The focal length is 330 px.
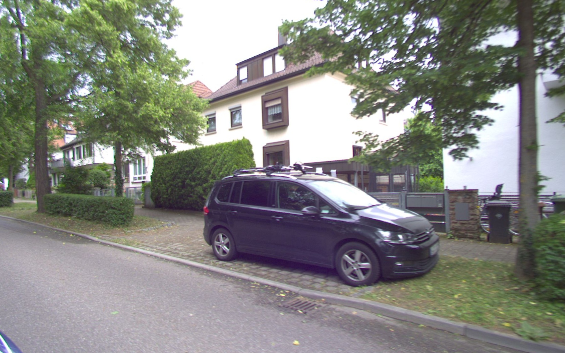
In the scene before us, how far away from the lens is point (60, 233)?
35.0 ft

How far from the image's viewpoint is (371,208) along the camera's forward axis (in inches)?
209

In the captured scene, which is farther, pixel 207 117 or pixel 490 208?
pixel 207 117

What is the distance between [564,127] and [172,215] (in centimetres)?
1373

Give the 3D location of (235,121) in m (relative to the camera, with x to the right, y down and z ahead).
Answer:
(-3.03, -3.42, 21.25)

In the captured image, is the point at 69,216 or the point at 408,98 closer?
the point at 408,98

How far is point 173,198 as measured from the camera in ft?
51.9

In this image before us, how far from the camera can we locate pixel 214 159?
13.8m

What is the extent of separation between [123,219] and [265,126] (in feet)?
32.2

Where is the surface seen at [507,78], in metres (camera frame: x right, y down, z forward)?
(2.89, -1.23, 4.41)

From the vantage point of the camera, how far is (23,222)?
13664 mm

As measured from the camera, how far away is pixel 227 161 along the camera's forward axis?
13.1m

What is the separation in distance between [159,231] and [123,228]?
114 centimetres

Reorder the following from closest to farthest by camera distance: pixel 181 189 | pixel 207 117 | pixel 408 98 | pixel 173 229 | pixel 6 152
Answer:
pixel 408 98
pixel 173 229
pixel 207 117
pixel 181 189
pixel 6 152

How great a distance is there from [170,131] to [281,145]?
695cm

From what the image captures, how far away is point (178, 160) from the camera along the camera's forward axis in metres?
15.8

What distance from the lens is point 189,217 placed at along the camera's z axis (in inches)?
545

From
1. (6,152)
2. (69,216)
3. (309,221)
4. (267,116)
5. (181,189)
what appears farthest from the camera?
(6,152)

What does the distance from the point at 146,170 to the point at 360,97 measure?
24.4 meters

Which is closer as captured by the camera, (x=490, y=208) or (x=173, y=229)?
(x=490, y=208)

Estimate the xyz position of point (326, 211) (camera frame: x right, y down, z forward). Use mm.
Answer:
(660, 518, 5088)

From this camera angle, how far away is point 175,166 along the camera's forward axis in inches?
626

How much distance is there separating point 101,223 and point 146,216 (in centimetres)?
367
